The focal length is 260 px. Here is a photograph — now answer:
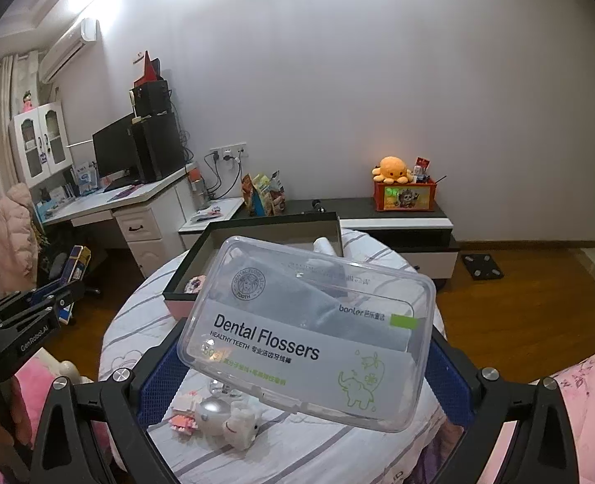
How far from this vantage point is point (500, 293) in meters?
1.151

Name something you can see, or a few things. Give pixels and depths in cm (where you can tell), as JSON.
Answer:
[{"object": "clear dental flosser box", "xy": [309, 330]}, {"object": "pink tray", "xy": [180, 308], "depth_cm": 36.2}, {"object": "round striped table", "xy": [309, 454], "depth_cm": 18.8}, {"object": "slim blue box", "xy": [75, 266]}]

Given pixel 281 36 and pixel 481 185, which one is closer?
pixel 281 36

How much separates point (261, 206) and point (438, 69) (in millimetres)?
1294

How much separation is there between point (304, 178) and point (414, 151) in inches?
26.98

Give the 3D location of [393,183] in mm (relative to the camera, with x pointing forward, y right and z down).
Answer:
(1212, 484, -299)

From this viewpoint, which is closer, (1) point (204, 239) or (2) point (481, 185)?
(1) point (204, 239)

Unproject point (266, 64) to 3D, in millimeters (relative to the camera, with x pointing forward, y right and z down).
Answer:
(1170, -181, -994)

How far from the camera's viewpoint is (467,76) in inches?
39.07

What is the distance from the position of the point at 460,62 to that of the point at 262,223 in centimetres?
146.7

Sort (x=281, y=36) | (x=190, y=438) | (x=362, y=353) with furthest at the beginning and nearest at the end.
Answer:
(x=281, y=36), (x=190, y=438), (x=362, y=353)

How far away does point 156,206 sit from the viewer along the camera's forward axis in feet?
3.849

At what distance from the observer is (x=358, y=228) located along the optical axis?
3.910 ft

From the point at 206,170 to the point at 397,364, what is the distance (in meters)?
1.681

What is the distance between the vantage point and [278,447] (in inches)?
7.80

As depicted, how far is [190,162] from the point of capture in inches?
60.34

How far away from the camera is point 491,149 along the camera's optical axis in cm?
118.1

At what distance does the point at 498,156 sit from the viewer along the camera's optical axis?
1.188 m
